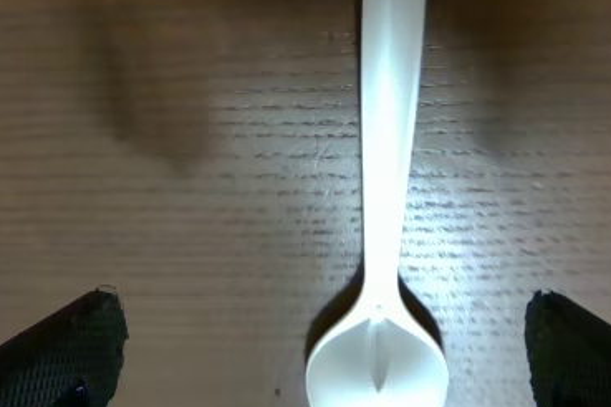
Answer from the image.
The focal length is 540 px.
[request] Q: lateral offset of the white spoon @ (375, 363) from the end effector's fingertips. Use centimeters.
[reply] right: 1.5
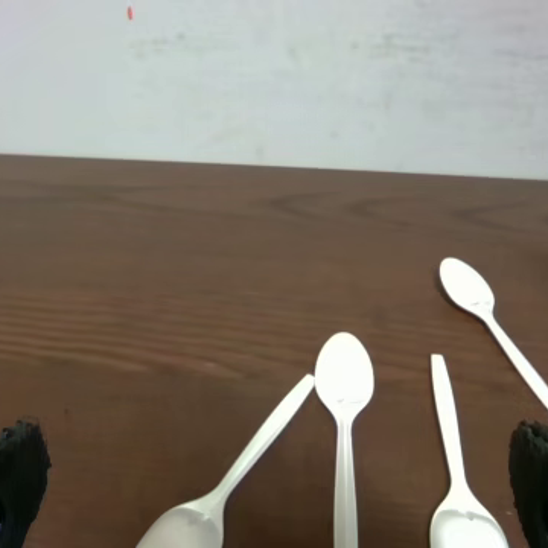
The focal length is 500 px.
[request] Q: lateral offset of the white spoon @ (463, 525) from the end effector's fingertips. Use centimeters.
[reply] right: 9.2
